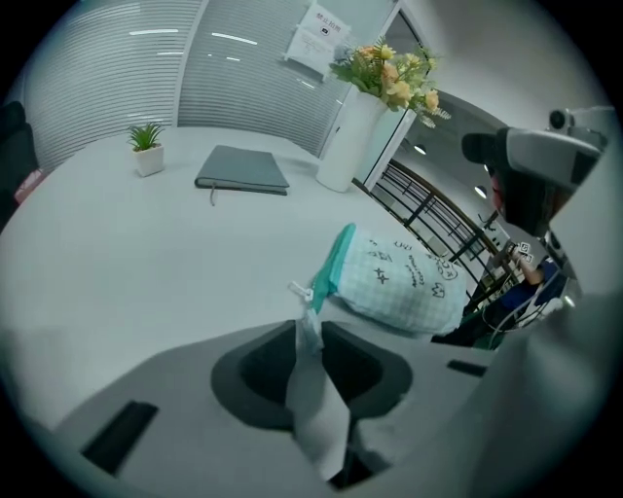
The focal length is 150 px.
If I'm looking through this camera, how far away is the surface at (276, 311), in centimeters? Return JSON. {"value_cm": 11.2}
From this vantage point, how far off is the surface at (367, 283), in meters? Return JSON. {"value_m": 0.137}
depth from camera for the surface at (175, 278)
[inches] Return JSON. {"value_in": 3.7}
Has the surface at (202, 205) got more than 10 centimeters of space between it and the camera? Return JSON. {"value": true}
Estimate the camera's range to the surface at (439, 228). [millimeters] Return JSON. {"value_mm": 2003}
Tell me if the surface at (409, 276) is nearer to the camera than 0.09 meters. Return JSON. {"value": false}
